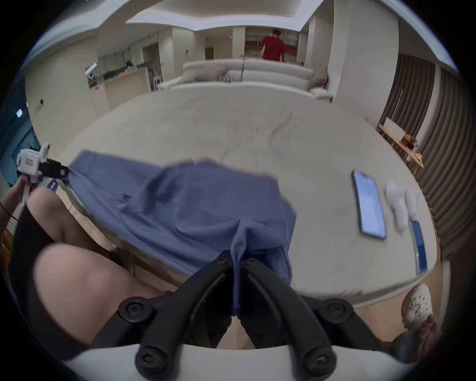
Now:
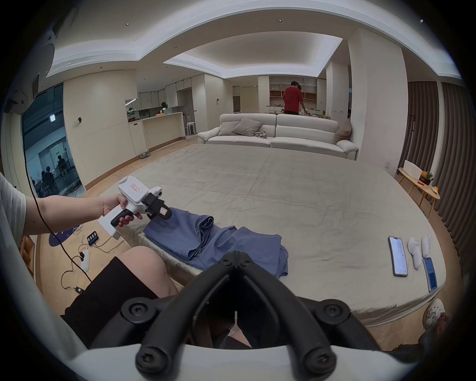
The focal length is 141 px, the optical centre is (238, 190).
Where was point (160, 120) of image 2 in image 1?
[123, 79]
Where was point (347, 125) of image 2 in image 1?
[322, 74]
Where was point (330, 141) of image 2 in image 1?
[302, 88]
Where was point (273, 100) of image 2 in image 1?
[248, 51]
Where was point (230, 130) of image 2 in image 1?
[193, 77]
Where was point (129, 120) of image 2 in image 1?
[90, 86]
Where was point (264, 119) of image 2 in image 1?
[230, 64]
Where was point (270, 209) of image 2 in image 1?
[173, 128]
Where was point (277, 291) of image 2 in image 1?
on the gripper
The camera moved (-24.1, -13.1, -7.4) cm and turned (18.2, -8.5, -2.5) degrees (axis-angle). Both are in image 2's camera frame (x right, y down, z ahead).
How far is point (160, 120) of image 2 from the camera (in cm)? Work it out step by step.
In image 1: (123, 79)
Lens distortion: too large to triangulate
Depth ≈ 333.0 cm
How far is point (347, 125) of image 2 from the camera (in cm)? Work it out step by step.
In image 1: (322, 74)
Lens distortion: too large to triangulate
Depth ≈ 164.7 cm
